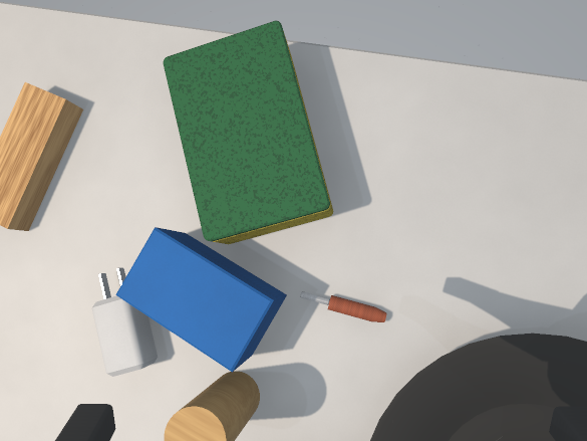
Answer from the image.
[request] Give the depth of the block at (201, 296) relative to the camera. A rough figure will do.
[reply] 241 mm
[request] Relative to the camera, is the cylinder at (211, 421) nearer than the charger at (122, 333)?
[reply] Yes
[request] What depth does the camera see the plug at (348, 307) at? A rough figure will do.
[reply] 267 mm
